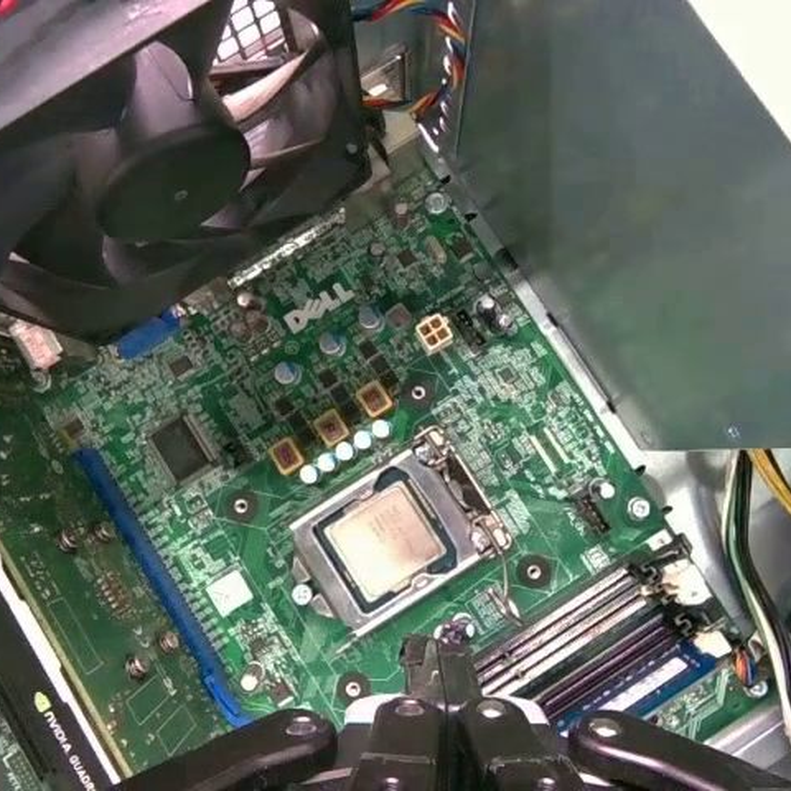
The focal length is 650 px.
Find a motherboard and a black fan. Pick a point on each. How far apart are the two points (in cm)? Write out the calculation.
Motherboard: pixel (345, 454), depth ≈ 22.8 cm
Black fan: pixel (126, 193), depth ≈ 13.3 cm
Gap across the image ≈ 7.1 cm
Depth gap = 22.8 - 13.3 = 9.5 cm
Distance = sqrt(gap across the image^2 + depth gap^2) = sqrt(7.1^2 + 9.5^2) = 11.9 cm
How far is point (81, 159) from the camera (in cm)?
12.7
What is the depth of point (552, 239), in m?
0.203
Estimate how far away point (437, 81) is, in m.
0.202
